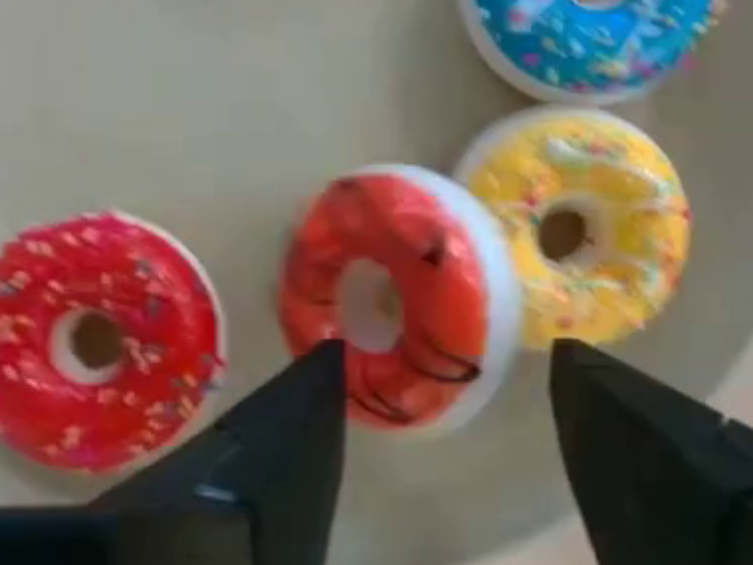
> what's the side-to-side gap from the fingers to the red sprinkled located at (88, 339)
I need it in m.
0.071 meters to the left
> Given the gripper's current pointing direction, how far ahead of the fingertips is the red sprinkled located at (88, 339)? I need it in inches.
0.7 inches
